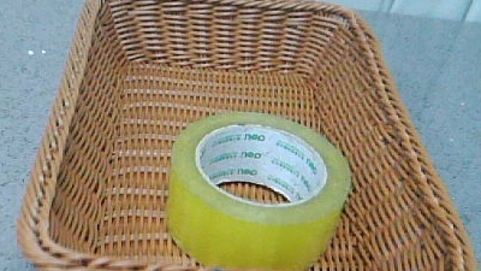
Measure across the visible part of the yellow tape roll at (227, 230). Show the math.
True size ≈ 10.2 cm
Edge pixels: (170, 183), (344, 200)
Size in pixels = √((344 - 170)² + (200 - 183)²) = 175 px
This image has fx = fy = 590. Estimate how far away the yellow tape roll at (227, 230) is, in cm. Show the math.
Distance from the camera = focal length × true size / size in pixels = 590 × 10.2 / 175 = 34.4 cm
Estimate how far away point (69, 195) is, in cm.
35.2
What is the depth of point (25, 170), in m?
0.426
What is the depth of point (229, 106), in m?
0.500
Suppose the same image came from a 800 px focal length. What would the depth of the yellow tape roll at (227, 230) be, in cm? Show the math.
Distance from the camera = focal length × true size / size in pixels = 800 × 10.2 / 175 = 46.6 cm
